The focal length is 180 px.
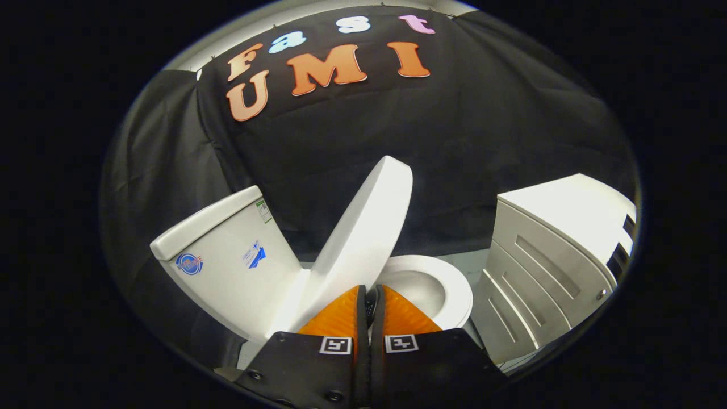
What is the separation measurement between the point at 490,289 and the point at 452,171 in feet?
2.325

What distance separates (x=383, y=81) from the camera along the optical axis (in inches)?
27.32

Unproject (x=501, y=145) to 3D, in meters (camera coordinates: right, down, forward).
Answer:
(0.752, -0.399, 0.768)

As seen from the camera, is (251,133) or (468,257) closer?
(251,133)

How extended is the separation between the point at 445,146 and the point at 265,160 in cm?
103.0

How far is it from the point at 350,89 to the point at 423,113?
0.395 m

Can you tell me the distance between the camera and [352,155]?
901mm

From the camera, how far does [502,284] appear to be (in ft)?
1.119

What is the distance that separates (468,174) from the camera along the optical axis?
88.3cm

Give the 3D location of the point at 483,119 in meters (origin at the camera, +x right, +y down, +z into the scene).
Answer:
(0.615, -0.542, 0.719)

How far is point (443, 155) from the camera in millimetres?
854

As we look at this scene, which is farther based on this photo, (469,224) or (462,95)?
(469,224)

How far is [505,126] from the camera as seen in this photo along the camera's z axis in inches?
27.87

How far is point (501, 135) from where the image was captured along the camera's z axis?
2.429 ft

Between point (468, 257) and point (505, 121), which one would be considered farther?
point (468, 257)

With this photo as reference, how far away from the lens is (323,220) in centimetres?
112.1

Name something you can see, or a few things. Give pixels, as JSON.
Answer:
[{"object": "toilet lid", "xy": [364, 228]}, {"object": "white cistern", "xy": [228, 261]}, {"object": "white cabinet", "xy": [546, 266]}]

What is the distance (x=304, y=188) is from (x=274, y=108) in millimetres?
600
